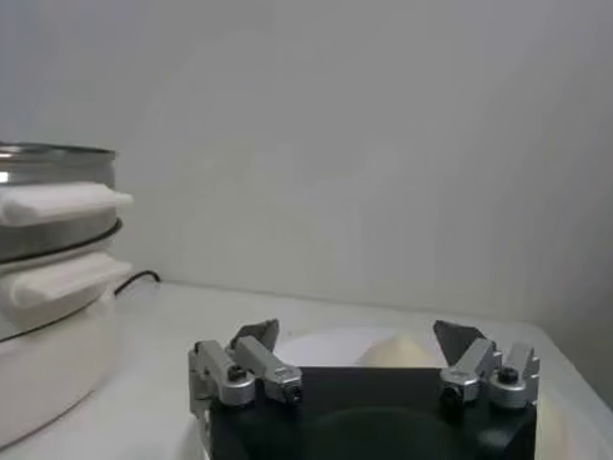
* **distance from the surface at (192, 20) to the surface at (537, 219) (metres):** 0.568
* **the surface at (94, 383) depth (from camera) (metres):** 0.383
* **the surface at (343, 344) or the surface at (140, 115) in front:** surface at (343, 344)
